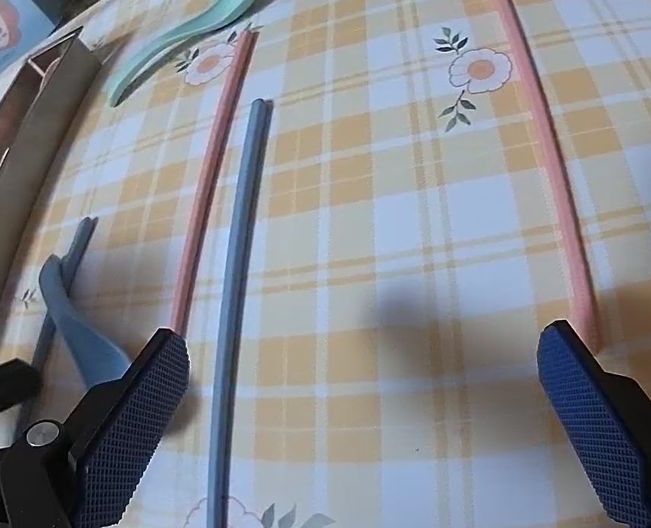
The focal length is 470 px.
- Distance of point (201, 64) from the lens? Roughly is fine. Use a full sentence.
- From the viewpoint of this photo, point (201, 64) is 286 mm away.
- Let me know the depth of point (364, 384). Roughly is fine. Use a full sentence.
- Along the camera's viewing axis, point (364, 384) is 162 mm out.
- How far would I have to move to get from point (551, 376) to point (201, 64) in a straight line? Roughly is fine. Use a full sentence.
- The vector from point (551, 376) to point (201, 64) has a length of 278 mm.
- Please determine how far apart point (472, 458) and point (273, 151) are. Roughly is fine. Use a full sentence.
- The distance separating point (472, 458) and point (273, 151) is roughly 163 mm.
